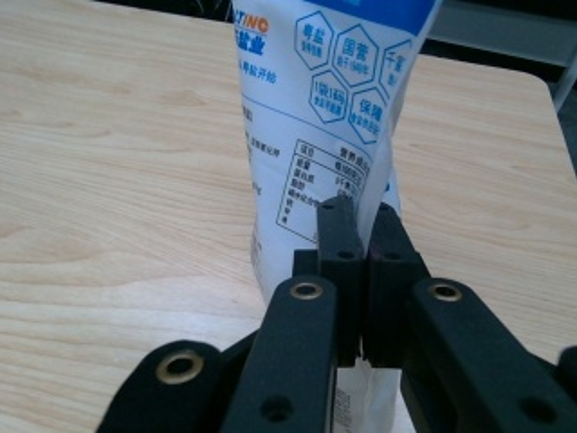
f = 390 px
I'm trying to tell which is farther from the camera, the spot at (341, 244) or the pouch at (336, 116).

pouch at (336, 116)

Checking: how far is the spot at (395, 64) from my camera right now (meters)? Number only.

0.086

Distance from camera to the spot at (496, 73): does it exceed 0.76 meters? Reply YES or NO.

NO

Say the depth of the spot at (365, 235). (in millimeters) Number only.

91

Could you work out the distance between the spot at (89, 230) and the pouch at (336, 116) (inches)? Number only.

7.1

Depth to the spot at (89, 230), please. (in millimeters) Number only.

233

